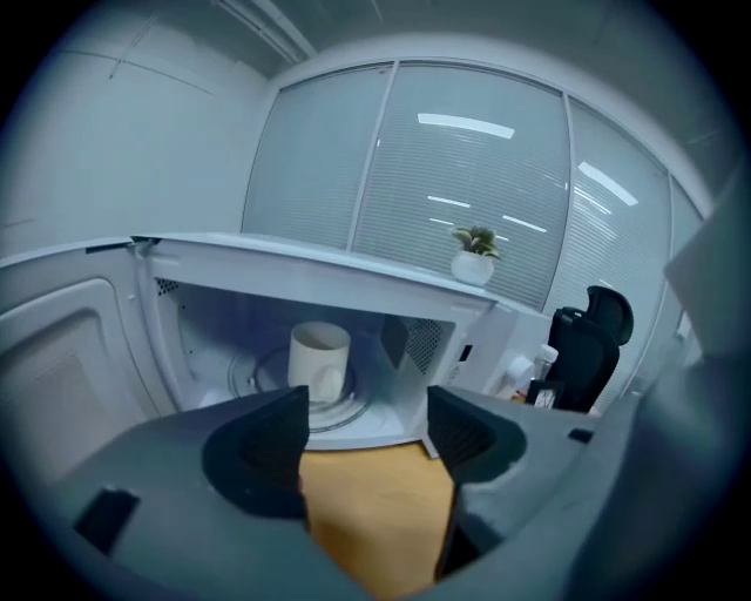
- longest side of the white cup: 11.3 centimeters.
- the white cup distance from viewpoint: 20.1 centimeters.
